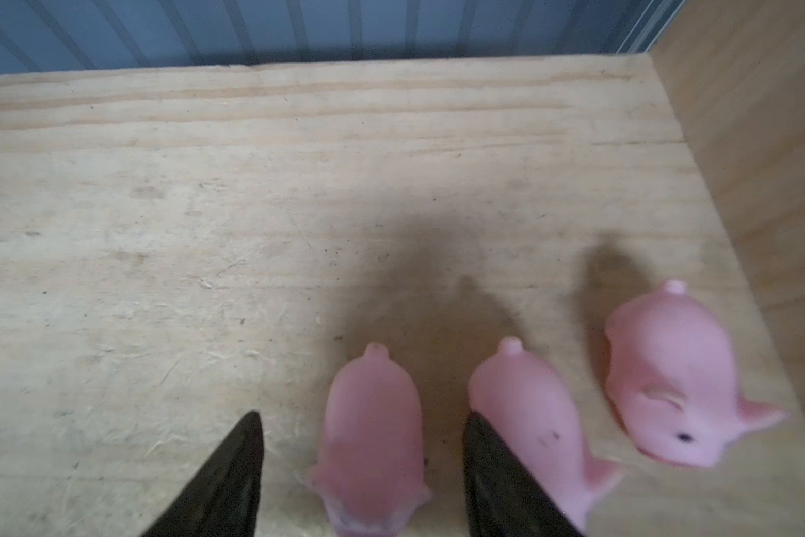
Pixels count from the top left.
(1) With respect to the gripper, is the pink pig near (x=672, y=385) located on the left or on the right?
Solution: The answer is right.
